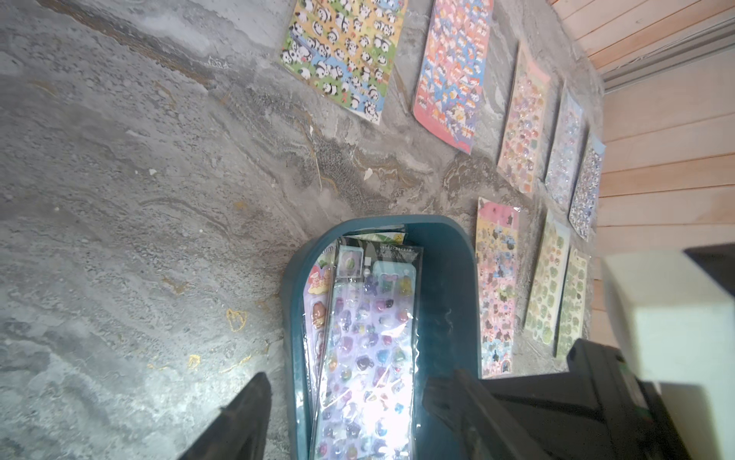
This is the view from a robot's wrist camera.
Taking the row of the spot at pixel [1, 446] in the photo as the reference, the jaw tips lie above it.
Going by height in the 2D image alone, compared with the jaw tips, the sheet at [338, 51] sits higher.
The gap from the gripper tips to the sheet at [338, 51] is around 9.2 in.
